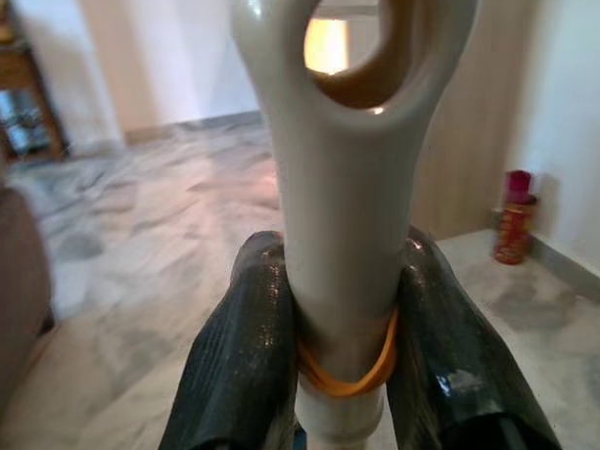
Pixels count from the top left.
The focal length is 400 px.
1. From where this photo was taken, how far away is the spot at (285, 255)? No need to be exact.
3 in
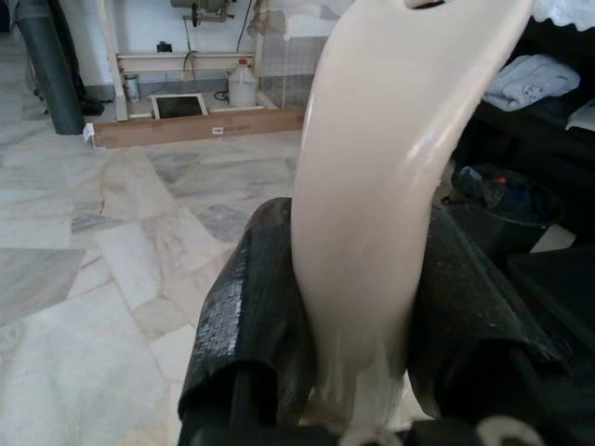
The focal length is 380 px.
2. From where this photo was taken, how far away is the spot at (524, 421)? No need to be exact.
3 in
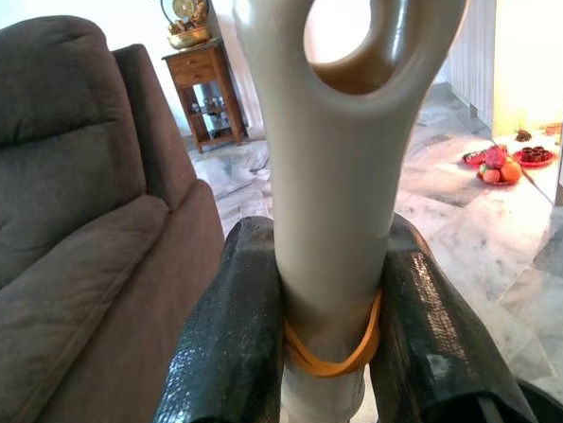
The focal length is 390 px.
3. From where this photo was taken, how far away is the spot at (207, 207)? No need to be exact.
42 in
